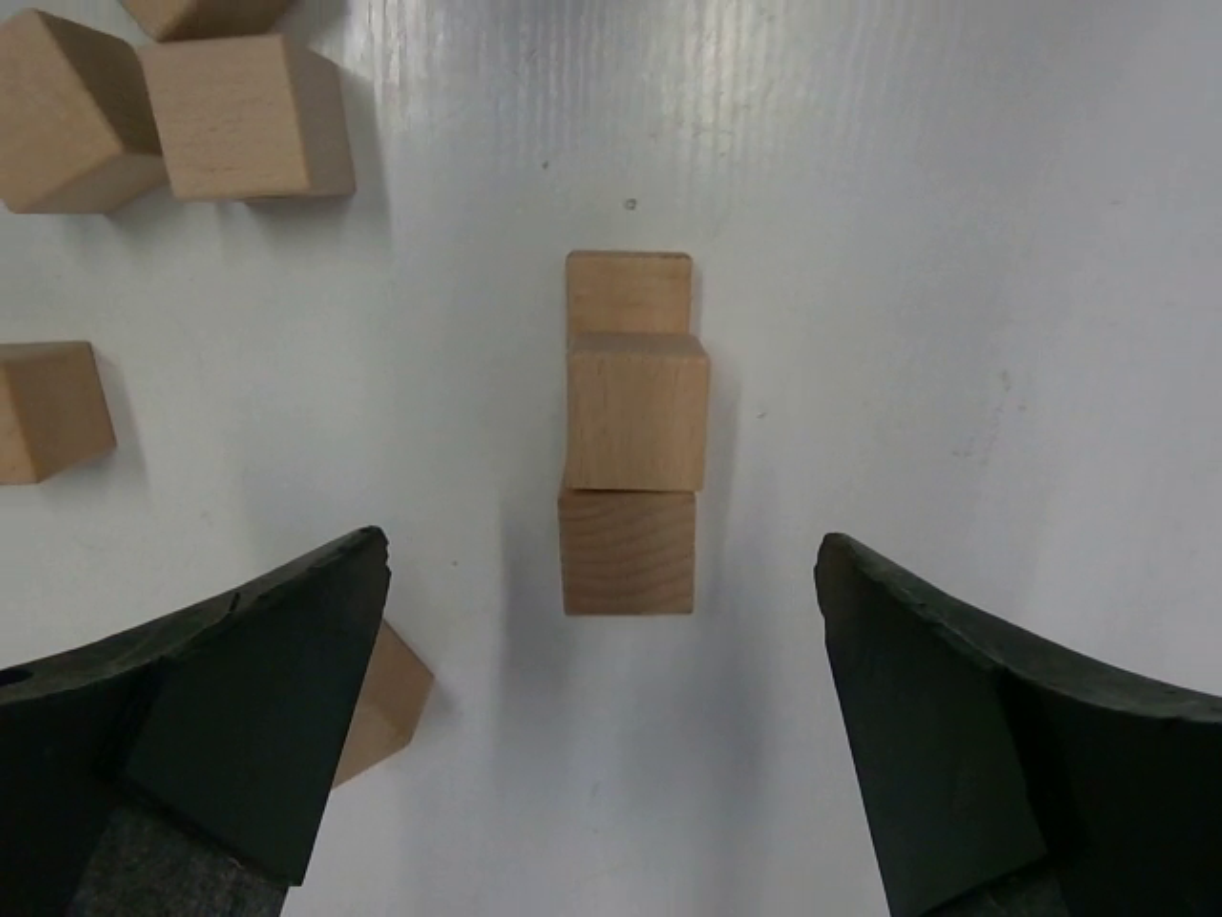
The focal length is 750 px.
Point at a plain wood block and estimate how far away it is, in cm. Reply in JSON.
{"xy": [625, 543], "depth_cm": 16.6}
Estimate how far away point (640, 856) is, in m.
0.25
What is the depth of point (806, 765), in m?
0.24
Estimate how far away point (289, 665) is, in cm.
10.7
